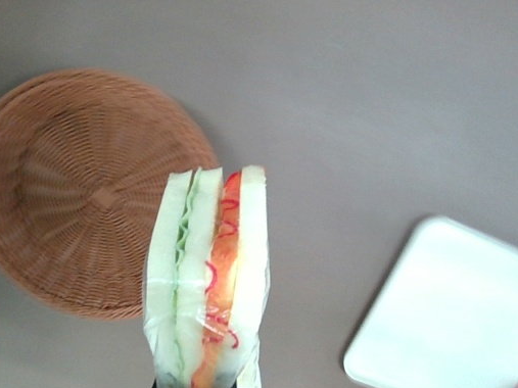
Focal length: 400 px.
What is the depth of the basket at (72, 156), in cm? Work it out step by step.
True size ≈ 27.9 cm
Edges: (24, 287), (131, 80)
Size in the image = √((131 - 24)² + (287 - 80)²) = 233 px
Depth = focal length · true size / size in the image = 400 · 27.9 / 233 = 47.9 cm
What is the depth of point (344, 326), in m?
0.560
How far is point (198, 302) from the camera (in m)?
0.125
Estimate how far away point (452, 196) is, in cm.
51.5
